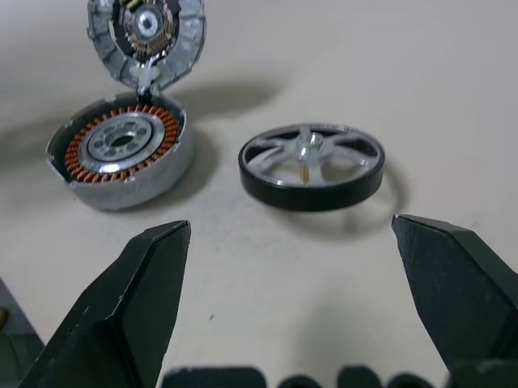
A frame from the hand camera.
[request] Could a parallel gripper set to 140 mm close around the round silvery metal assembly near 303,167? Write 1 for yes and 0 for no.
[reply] 1
